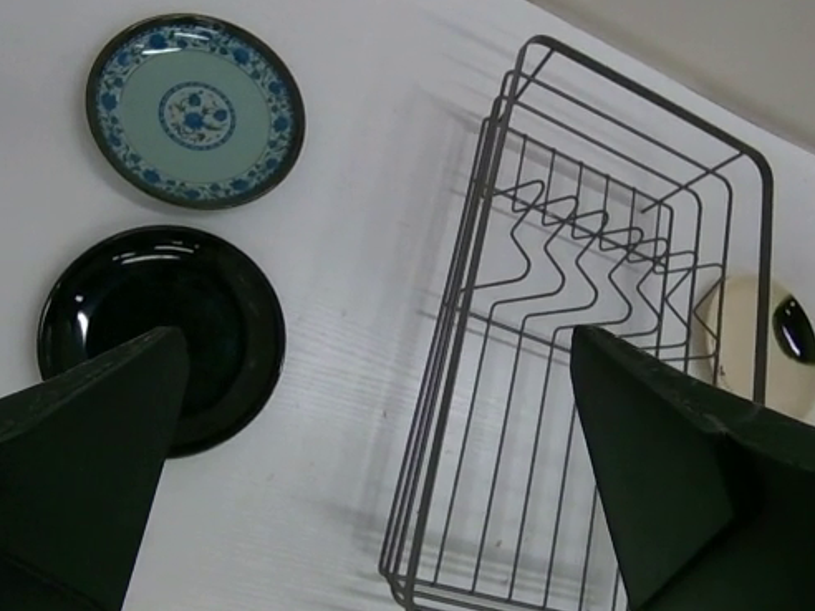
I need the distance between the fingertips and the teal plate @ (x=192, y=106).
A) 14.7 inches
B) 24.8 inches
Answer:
A)
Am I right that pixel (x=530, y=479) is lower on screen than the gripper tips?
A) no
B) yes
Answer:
B)
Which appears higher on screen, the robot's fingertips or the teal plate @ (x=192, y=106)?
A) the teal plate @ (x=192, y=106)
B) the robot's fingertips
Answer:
A)
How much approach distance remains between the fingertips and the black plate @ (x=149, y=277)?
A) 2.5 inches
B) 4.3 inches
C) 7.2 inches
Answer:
C)
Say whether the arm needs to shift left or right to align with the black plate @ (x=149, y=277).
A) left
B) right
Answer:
A)
